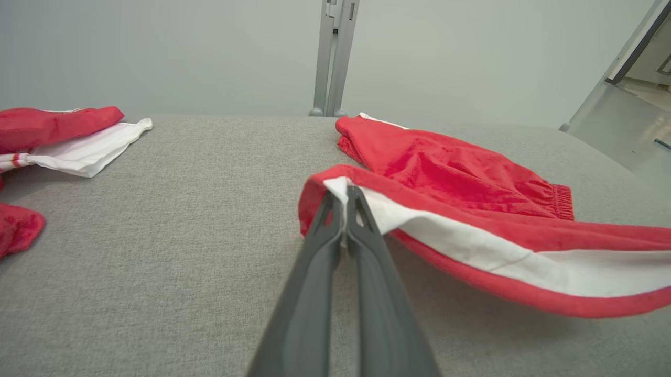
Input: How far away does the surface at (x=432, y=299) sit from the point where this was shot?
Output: I'd say 20 centimetres.
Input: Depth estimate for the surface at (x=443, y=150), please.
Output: 33 centimetres or so.
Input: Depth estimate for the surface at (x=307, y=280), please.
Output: About 7 centimetres from the camera.
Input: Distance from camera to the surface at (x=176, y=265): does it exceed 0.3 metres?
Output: no
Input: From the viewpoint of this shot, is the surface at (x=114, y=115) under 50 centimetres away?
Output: yes
